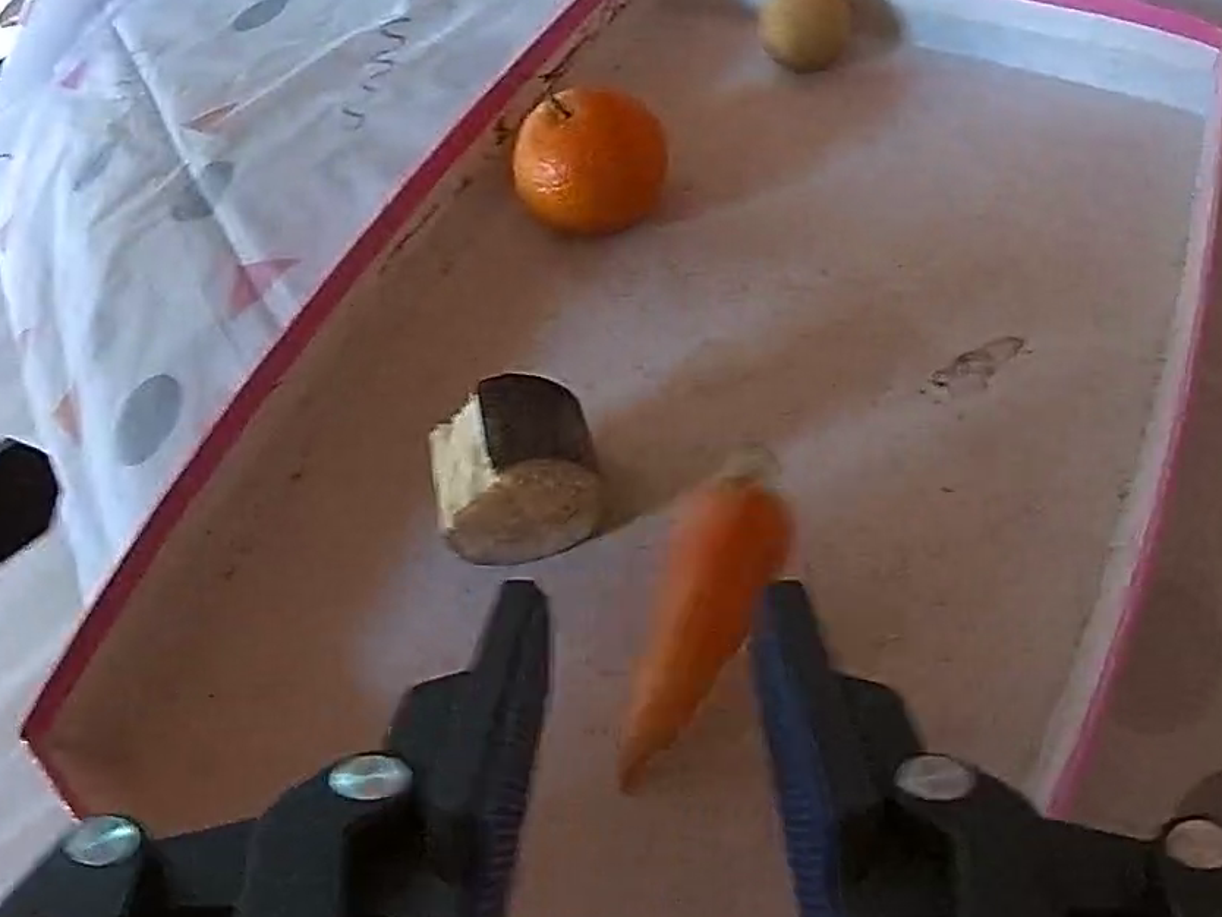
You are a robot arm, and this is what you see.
To grab the orange fruit near column 592, row 153 from the side while staying clear of the small yellow fruit near column 803, row 28, approach from its right or left side, camera's view?

left

In OpenGL-style texture coordinates with v = 0 at the bottom of the image, which has the greater v, the produce near column 730, row 544 or the small yellow fruit near column 803, row 28?

the small yellow fruit

If the arm was aimed at the orange fruit near column 592, row 153 but stopped at the small yellow fruit near column 803, row 28, on which side of its target did it miss, left or right?

right

